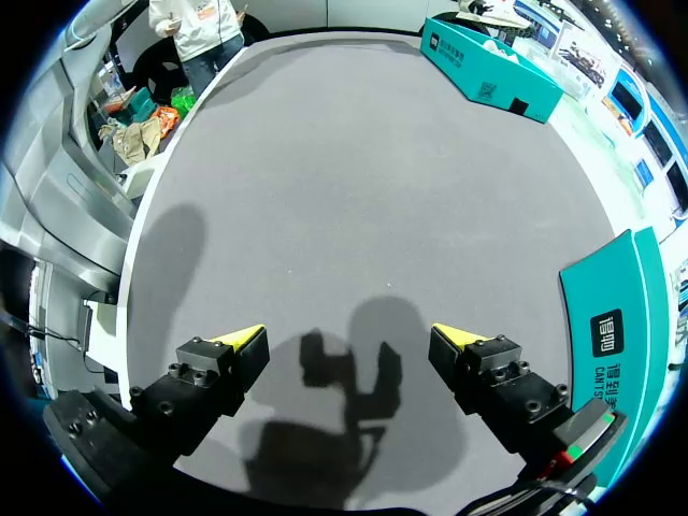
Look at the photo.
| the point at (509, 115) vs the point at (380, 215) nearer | The point at (380, 215) |
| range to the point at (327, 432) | 16.0 cm |
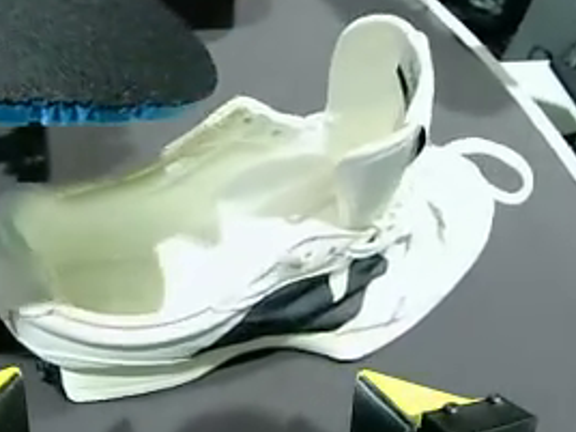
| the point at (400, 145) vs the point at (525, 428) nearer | The point at (525, 428) |
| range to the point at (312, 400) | 23.9 cm |
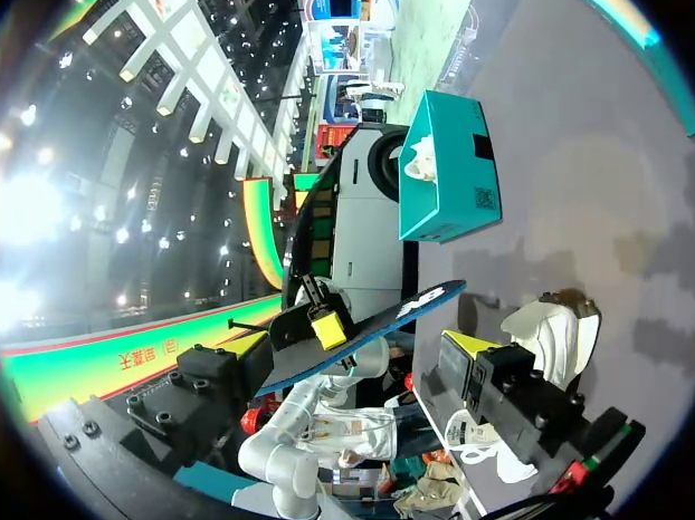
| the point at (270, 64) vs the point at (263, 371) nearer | The point at (263, 371) |
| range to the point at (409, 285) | 271.6 cm |
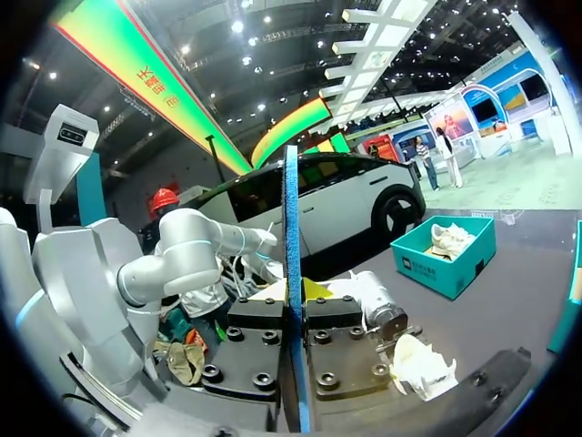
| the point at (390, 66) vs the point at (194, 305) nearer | The point at (194, 305) |
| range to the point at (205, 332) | 109.5 cm |
